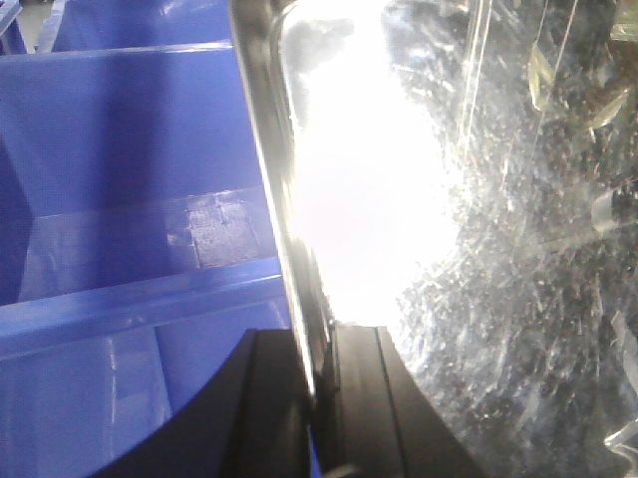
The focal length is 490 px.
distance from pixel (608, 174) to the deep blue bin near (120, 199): 48.2 cm
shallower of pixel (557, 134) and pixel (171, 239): Pixel (557, 134)
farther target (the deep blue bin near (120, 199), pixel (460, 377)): The deep blue bin near (120, 199)
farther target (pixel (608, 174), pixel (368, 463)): Pixel (608, 174)
